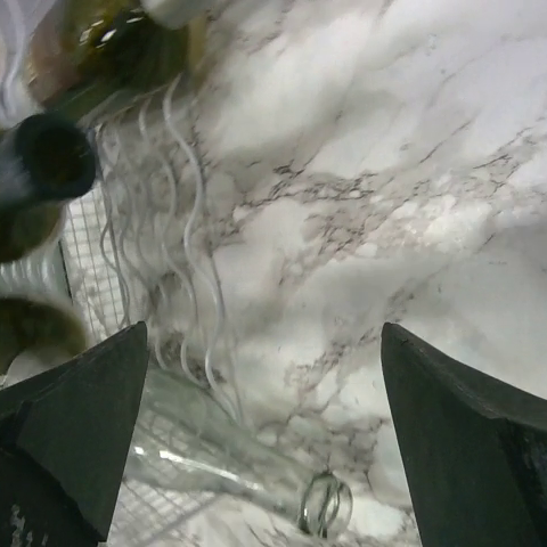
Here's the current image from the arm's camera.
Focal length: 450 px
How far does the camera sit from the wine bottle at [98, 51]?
Approximately 0.257 m
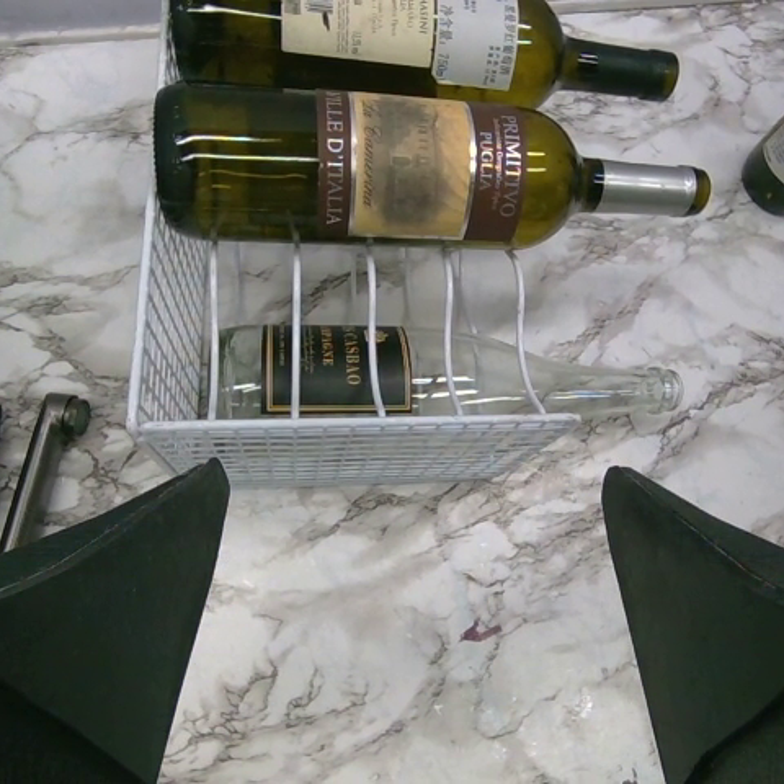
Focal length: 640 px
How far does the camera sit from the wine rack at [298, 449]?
Approximately 0.312 m
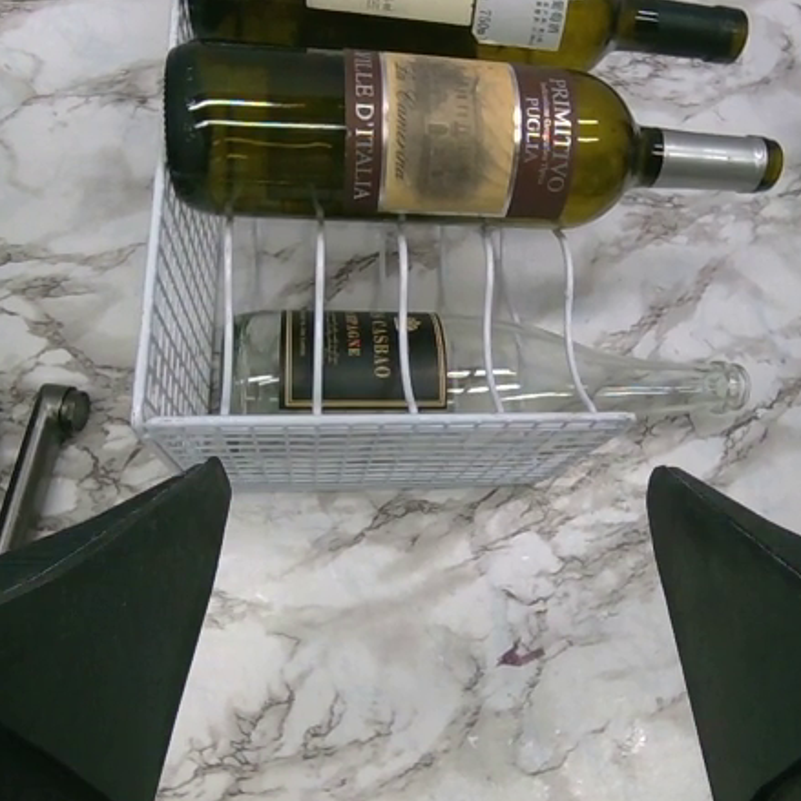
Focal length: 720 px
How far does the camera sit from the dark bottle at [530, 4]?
Approximately 0.342 m
